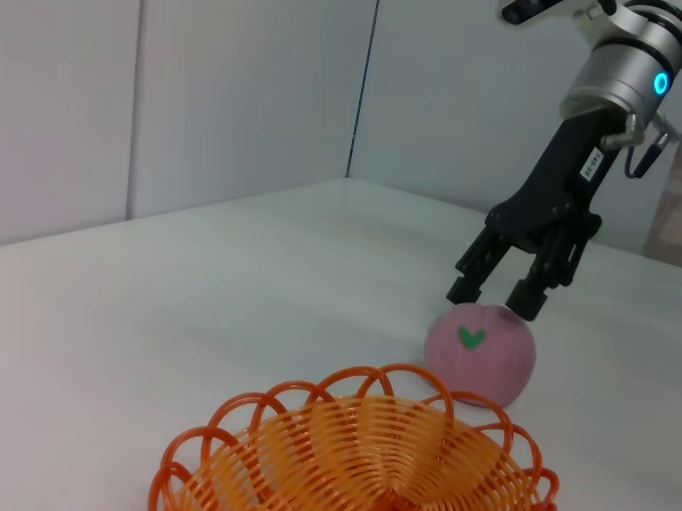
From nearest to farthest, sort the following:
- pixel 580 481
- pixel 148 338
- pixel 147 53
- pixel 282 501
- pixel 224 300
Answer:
pixel 282 501 < pixel 580 481 < pixel 148 338 < pixel 224 300 < pixel 147 53

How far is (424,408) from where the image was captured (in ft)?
1.040

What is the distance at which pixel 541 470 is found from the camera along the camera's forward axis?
29.7 centimetres

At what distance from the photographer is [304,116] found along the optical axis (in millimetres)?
756

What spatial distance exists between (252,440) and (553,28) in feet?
2.043

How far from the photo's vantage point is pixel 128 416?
0.327 meters

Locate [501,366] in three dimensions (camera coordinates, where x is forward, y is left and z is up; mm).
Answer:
(375, -86, -60)

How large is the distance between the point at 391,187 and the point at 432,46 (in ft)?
0.563

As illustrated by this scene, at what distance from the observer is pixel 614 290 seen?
0.625 m

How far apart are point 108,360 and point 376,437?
0.512 feet

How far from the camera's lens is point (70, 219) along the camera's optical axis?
1.766ft

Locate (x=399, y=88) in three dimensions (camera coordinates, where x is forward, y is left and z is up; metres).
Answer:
(0.831, -0.069, 0.198)

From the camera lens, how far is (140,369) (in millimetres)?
368

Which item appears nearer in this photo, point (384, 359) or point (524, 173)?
point (384, 359)

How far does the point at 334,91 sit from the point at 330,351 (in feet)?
1.450

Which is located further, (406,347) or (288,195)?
(288,195)

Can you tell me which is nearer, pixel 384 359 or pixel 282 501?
pixel 282 501

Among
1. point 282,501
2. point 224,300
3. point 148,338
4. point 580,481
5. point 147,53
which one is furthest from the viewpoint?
point 147,53

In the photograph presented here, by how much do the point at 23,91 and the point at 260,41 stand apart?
24.9 cm

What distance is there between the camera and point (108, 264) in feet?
1.628

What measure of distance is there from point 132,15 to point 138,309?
23.4 centimetres

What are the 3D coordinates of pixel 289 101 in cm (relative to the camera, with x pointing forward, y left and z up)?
(72.5, 5.3, 16.0)

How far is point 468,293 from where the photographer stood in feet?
1.406
